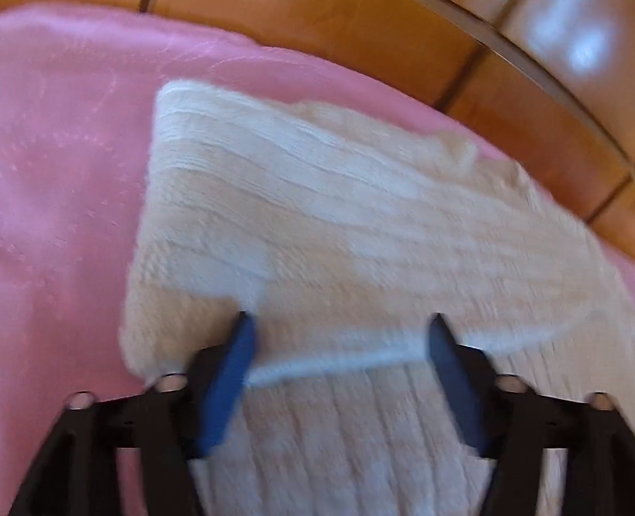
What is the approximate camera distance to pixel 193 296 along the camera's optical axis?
0.336 feet

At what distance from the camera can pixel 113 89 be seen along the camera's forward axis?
17.5 centimetres

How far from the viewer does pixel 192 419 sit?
0.070m

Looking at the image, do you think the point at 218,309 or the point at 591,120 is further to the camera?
the point at 591,120

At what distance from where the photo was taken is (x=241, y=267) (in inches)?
4.54

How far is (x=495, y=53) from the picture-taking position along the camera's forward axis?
0.294m

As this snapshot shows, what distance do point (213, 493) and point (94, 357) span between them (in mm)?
61

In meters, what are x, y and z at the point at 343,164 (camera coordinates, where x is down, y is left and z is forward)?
(-0.046, -0.012, 0.160)

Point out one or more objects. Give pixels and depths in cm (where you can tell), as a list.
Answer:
- panelled wooden headboard [343, 8]: 27.6 cm
- pink bedspread [21, 212]
- cream knitted sweater [343, 223]: 14.5 cm

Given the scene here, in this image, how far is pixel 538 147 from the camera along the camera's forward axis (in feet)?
1.260

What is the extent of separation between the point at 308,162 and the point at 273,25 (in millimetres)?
254

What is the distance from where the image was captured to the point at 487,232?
18.7cm

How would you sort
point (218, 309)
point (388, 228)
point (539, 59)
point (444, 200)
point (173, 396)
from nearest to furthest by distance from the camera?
point (173, 396), point (218, 309), point (388, 228), point (444, 200), point (539, 59)

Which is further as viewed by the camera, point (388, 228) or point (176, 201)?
point (388, 228)

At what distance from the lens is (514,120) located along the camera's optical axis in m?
0.357

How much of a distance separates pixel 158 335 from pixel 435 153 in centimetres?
21.3

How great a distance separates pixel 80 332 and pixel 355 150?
15.4 cm

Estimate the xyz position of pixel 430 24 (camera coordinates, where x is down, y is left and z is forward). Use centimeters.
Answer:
(-25.3, -12.0, 28.0)
